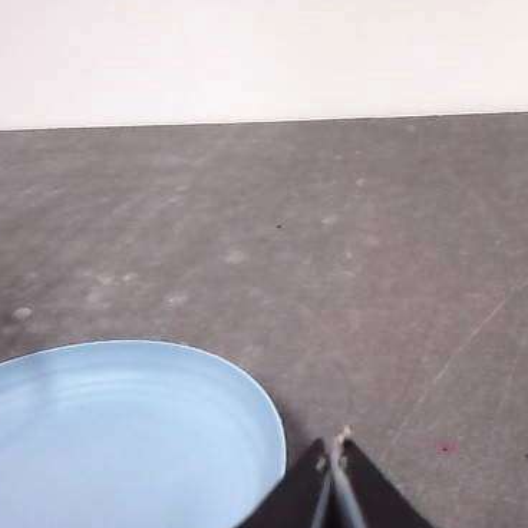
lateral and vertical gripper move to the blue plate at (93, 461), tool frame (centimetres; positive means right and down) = -11.2, 9.6
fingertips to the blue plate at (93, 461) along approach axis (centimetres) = 14.8
